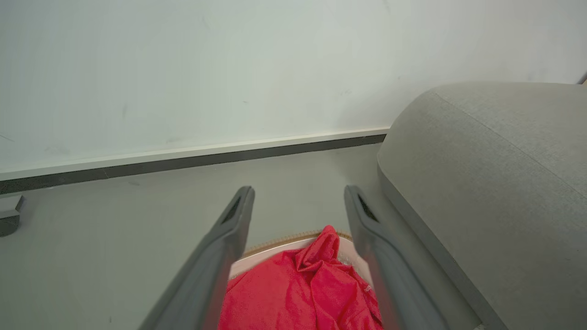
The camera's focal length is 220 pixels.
The camera sees the surface at (x=58, y=94) at a depth of 43.2 cm.
Relative to the camera, the surface at (x=327, y=110) sits at a depth of 69.2 cm.
The surface at (x=460, y=63) sits 72.6 cm from the camera.
The nearer to the camera, of the surface at (x=104, y=63) and the surface at (x=81, y=198), is the surface at (x=104, y=63).
